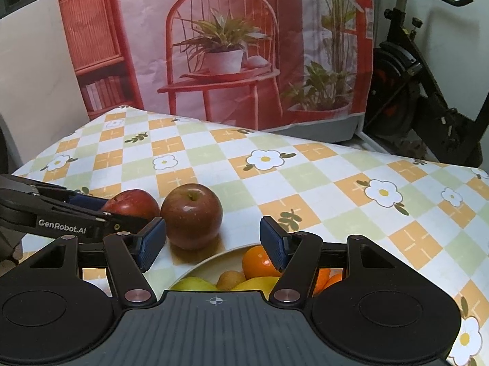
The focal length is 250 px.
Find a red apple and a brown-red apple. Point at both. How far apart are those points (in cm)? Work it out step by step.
Red apple: at (131, 203), depth ~ 23.3 cm
Brown-red apple: at (192, 217), depth ~ 22.4 cm
Difference in the image plane ~ 6.1 cm
Depth difference = 23.3 - 22.4 = 0.9 cm
Total distance = sqrt(difference in the image plane**2 + depth difference**2) = sqrt(6.1**2 + 0.9**2) = 6.2 cm
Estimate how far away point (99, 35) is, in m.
0.69
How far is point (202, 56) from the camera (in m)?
0.83
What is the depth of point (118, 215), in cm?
20.0
